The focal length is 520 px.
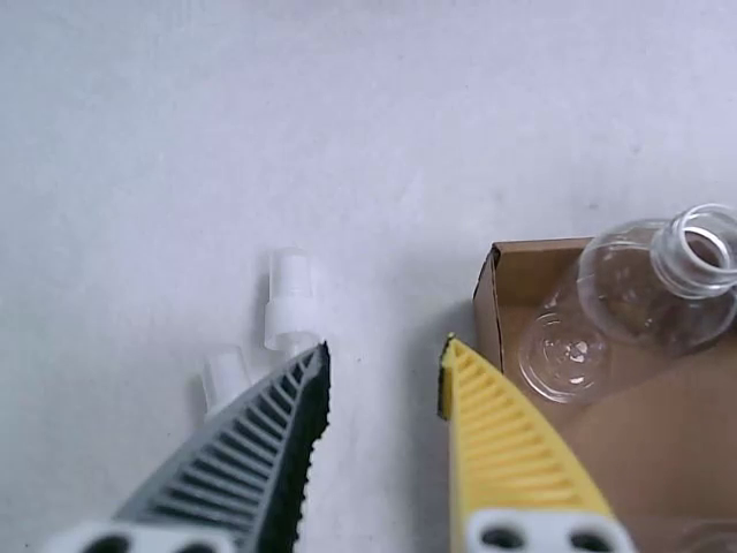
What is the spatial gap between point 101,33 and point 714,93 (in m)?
0.328

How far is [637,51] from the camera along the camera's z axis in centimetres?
27.2

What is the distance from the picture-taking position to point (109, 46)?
0.292 m

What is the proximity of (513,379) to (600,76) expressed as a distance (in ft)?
0.549

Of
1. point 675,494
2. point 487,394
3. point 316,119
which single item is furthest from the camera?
point 316,119

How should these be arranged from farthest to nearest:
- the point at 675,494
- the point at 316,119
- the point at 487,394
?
the point at 316,119, the point at 675,494, the point at 487,394

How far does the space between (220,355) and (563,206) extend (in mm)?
168

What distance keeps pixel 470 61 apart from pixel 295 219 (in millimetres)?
127

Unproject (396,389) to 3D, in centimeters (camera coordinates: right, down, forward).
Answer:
(1.7, 4.9, 21.5)

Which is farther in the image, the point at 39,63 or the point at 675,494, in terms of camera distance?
the point at 39,63

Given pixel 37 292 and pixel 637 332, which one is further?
pixel 37 292

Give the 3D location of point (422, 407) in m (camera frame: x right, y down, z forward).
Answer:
(0.027, 0.055, 0.213)

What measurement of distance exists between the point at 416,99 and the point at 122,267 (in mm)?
165

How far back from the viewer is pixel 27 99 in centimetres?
28.1

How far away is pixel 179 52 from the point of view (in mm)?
288

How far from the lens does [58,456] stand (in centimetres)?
20.8

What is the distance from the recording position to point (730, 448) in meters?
0.196

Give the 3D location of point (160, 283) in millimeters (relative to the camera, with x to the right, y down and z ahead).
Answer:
(-87, 6, 235)

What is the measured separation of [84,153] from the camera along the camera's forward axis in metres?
0.264

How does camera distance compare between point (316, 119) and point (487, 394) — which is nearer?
point (487, 394)

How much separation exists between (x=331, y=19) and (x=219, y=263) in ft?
0.505

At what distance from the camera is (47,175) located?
26.0 centimetres

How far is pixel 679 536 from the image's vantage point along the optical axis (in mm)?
186
